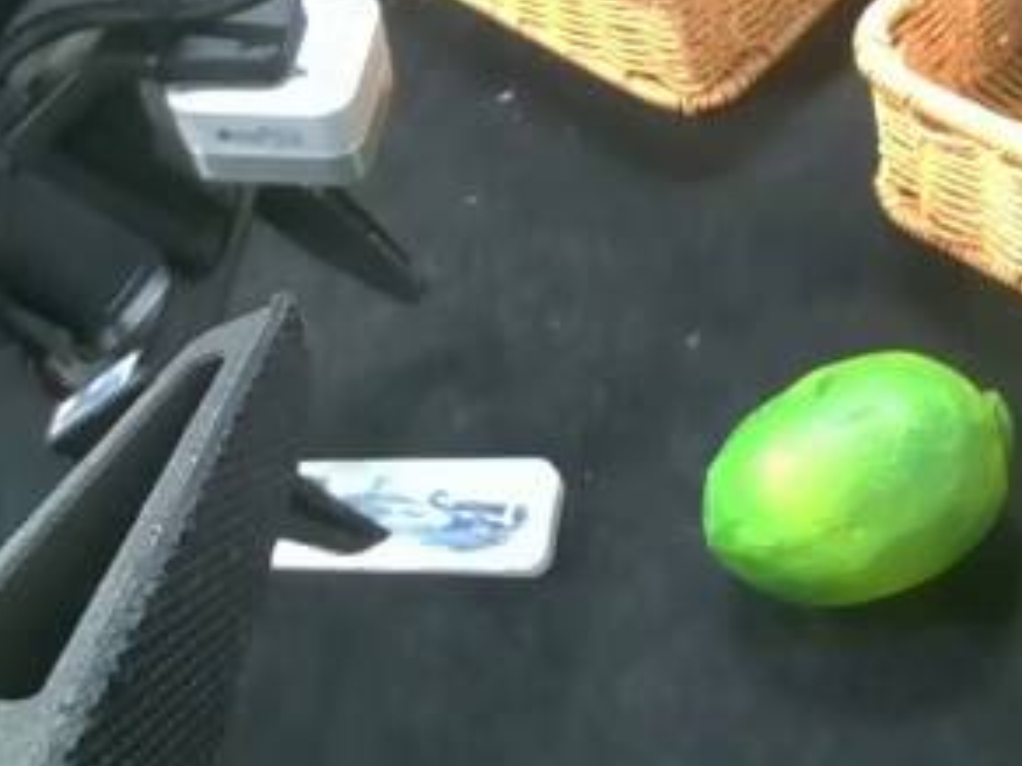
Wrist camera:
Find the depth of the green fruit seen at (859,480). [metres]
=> 0.281
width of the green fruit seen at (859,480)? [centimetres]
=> 7.7
